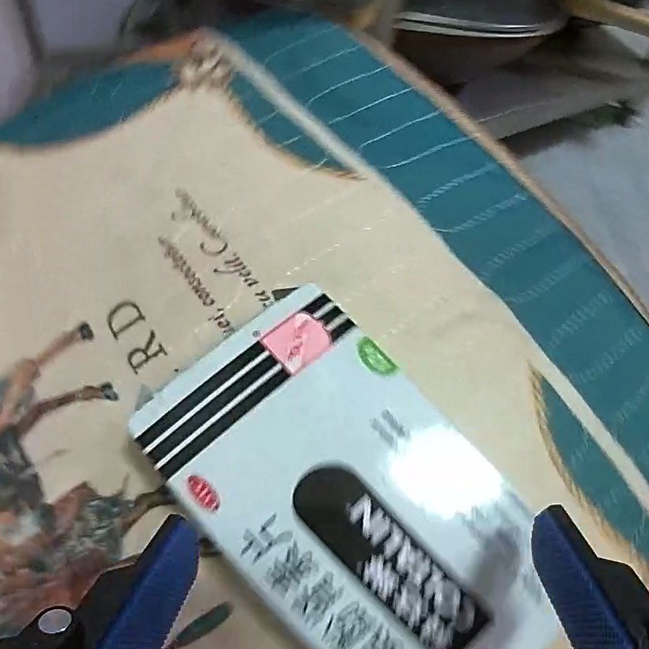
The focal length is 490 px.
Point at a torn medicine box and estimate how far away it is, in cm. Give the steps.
Location: (364, 518)
Edge pixels: (265, 602), (454, 429)
Apparent span = sqrt((454 - 265)^2 + (602 - 429)^2) = 256 px
Physical span ≈ 6.7 cm
Depth = focal length * physical span / apparent span = 490 * 6.7 / 256 = 12.8 cm
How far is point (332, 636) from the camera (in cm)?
11.1
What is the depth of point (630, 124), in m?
0.603
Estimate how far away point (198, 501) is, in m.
0.116
